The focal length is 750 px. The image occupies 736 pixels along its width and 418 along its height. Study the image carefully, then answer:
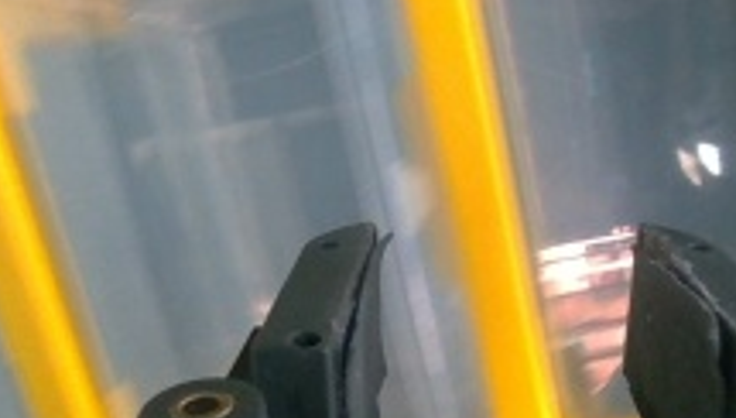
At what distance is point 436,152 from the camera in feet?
0.445

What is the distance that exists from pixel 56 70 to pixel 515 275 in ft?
0.328

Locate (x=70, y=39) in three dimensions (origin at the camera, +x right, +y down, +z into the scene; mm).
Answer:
(-58, -33, 158)

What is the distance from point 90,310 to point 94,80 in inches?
1.87

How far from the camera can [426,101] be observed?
135 mm

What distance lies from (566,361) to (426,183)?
0.047m

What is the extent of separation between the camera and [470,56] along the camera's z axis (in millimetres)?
131

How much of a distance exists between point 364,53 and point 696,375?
3.25 inches

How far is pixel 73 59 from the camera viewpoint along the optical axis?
0.158 meters

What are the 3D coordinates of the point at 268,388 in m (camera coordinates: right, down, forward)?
(-0.010, 0.019, 0.078)

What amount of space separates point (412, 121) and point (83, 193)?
72 mm

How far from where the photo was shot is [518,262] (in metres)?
0.136

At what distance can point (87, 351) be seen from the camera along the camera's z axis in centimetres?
16.2

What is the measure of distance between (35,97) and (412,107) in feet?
0.253

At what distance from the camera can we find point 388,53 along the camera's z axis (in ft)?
0.446

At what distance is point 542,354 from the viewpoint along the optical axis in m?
0.142

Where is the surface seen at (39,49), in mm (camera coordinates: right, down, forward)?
(-64, -31, 157)

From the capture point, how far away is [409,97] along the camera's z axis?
0.136 meters
